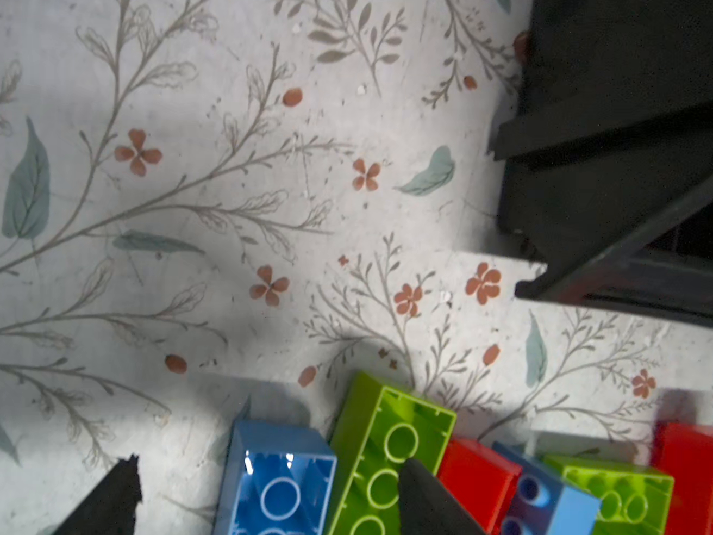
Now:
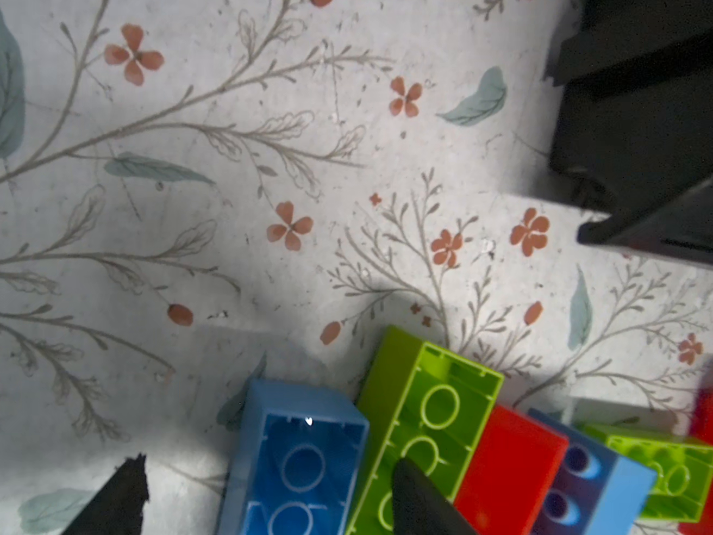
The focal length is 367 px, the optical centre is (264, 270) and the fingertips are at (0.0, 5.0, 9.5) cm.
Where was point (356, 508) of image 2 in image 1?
[328, 534]
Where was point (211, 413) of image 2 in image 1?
[203, 450]
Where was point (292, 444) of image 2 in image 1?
[270, 477]
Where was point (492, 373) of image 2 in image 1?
[446, 411]
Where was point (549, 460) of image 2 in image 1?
[499, 490]
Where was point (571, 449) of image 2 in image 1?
[523, 479]
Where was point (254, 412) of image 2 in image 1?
[238, 449]
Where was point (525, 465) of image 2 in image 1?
[478, 494]
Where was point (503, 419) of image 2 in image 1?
[458, 453]
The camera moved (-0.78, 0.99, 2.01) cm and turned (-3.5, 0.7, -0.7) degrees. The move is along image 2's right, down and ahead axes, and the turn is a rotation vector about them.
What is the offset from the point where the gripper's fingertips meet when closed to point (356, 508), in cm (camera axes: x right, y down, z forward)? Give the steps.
Same point in image 1: (328, 534)
Lens distortion: small
Without the rotation = (328, 534) rotated by (3.5, -0.7, 0.7) degrees = (318, 502)
Parallax in x = 318 - 356 = -38 px
Pixels from centre = 318 - 264 = 54 px
Depth = (focal length * move right - pixels from centre * move ahead) / parallax = (367 * (-0.78) - 54 * 2.01) / (-38) = (-286.26 - 108.54) / (-38) = -394.8 / (-38) = 10.4 cm
Right of the camera: about 2.6 cm
Down from the camera: about 6.3 cm
Offset = (right, down, depth) - fingertips = (2.6, 6.3, 10.4) - (0.0, 5.0, 9.5) = (2.6, 1.3, 0.9) cm
Between the fingers? maybe
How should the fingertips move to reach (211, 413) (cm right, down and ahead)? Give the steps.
Same point in image 1: (203, 450)
Lens distortion: small
Without the rotation = (203, 450) rotated by (3.5, -0.7, 0.7) degrees = (198, 423)
Parallax in x = 198 - 211 = -13 px
Pixels from centre = 198 - 264 = -66 px
Depth = (focal length * move right - pixels from centre * move ahead) / parallax = (367 * (-0.78) - (-66) * 2.01) / (-13) = (-286.26 - (-132.66)) / (-13) = -153.6 / (-13) = 11.8 cm
Right of the camera: about -1.7 cm
Down from the camera: about 4.3 cm
Offset = (right, down, depth) - fingertips = (-1.7, 4.3, 11.8) - (0.0, 5.0, 9.5) = (-1.7, -0.7, 2.3) cm
Between the fingers? no
